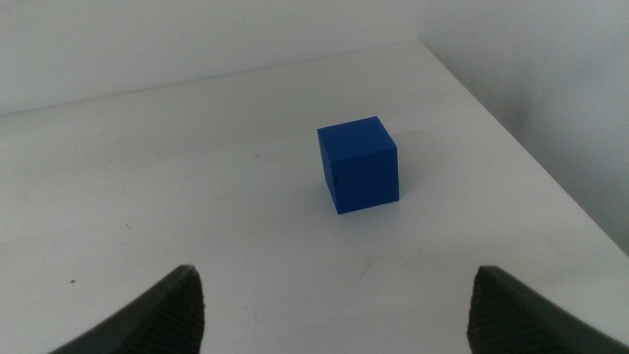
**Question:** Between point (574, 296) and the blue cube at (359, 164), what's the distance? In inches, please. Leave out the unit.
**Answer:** 6.1

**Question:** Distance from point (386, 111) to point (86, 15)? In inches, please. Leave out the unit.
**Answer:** 15.7

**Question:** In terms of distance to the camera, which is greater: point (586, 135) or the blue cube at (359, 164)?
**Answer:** point (586, 135)

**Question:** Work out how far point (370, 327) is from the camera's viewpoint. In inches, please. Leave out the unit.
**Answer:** 10.3

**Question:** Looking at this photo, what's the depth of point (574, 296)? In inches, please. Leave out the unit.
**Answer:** 10.1

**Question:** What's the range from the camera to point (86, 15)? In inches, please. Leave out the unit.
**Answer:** 22.2

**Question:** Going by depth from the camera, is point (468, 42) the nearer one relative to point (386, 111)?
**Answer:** no

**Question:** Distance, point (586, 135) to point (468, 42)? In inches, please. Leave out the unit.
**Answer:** 8.2

